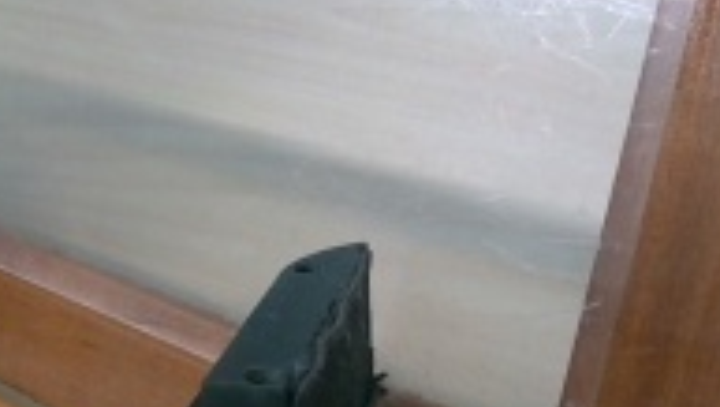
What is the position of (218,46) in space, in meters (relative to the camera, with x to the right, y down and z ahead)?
(-0.045, -0.051, 0.279)

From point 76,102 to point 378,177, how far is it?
11.9 centimetres

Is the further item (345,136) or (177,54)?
(177,54)

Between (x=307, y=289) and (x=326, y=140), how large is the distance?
0.146 m

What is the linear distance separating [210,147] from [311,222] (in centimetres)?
5.0

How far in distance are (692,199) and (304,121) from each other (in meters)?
0.173

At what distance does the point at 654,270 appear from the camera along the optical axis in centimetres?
8.2

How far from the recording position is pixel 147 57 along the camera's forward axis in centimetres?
28.8

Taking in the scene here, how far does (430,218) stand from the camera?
8.08 inches

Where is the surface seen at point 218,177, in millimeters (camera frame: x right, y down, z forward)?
(-39, -7, 241)

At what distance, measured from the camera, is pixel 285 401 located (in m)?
0.071

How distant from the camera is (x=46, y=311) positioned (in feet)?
0.519

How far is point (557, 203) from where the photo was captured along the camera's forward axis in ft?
0.636

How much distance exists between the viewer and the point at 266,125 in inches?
9.78

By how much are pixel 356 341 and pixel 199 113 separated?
0.179 metres

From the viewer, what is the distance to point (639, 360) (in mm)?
82

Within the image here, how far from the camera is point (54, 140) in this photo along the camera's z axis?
0.276 metres

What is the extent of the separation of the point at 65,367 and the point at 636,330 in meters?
0.104

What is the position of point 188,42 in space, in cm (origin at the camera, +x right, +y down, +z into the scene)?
(-5.5, -5.3, 28.6)
